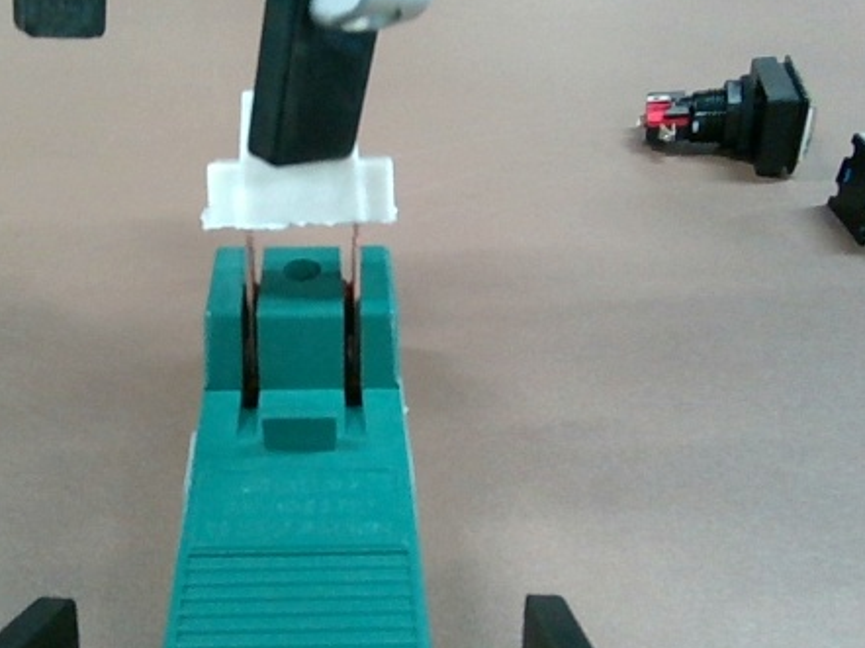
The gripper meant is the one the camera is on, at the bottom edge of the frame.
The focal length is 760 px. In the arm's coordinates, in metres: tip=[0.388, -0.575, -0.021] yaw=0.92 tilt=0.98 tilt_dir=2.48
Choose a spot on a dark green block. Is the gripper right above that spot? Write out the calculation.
Dark green block: pixel (296, 543)
Spot straight below the gripper: (297, 639)
Gap right in the picture ≈ 0.002 m
Gap up in the picture ≈ -0.006 m, after correcting for the viewing angle (in raw pixels, the point is above the landing spot)
Picture right, in the arm's axes = (cos(yaw), sin(yaw)) = (cos(0.92), sin(0.92)) = (0.606, 0.796)
Picture up, in the arm's axes = (-sin(yaw), cos(yaw)) = (-0.796, 0.606)
Move = gap right · picture right + gap up · picture up = 0.002 · (0.606, 0.796) + (-0.006) · (-0.796, 0.606) = (0.006, -0.002) m
Goal = tip + move = (0.388, -0.575) + (0.006, -0.002) = (0.394, -0.577) m
Length of the move = √(0.006² + (-0.002)²) = 0.006 m
Lined up (within 0.02 m)? 0.006 < 0.02, so yes
